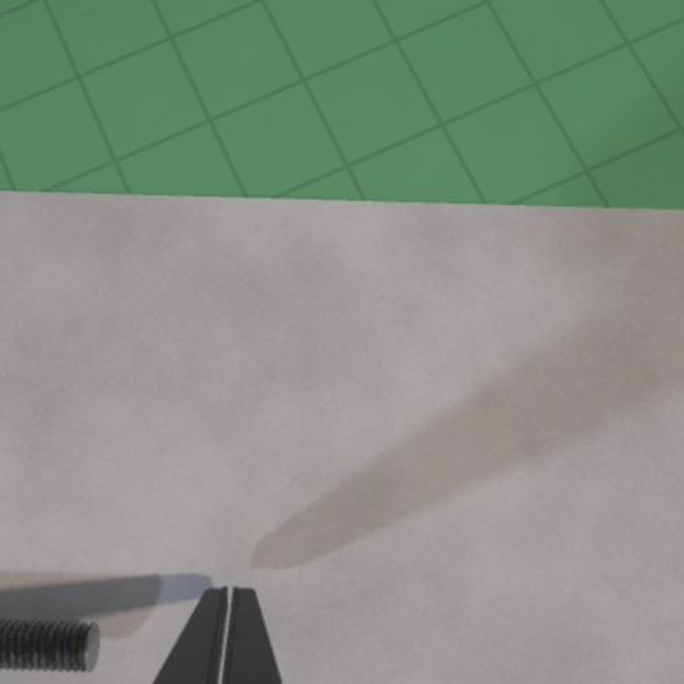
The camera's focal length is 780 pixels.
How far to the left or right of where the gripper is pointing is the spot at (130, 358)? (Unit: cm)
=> left: 2.5 cm
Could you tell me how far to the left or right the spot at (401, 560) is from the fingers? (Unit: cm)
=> right: 3.7 cm
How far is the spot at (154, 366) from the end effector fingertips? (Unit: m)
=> 0.055 m
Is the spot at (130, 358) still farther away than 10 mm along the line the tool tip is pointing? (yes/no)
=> yes
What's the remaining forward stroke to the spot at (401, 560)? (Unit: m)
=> 0.008 m
